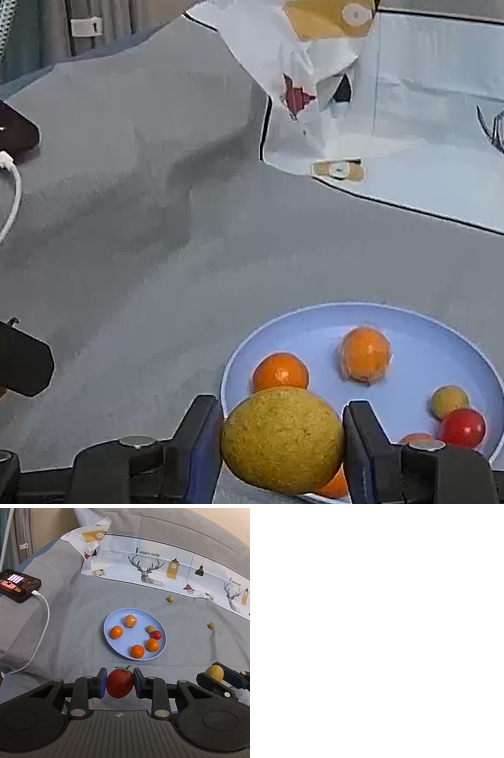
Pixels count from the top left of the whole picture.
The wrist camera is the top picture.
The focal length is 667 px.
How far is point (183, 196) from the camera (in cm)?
59.4
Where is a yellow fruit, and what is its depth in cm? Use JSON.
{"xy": [283, 438], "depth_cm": 12.3}
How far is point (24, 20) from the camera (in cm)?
93.8
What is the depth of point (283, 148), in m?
0.755
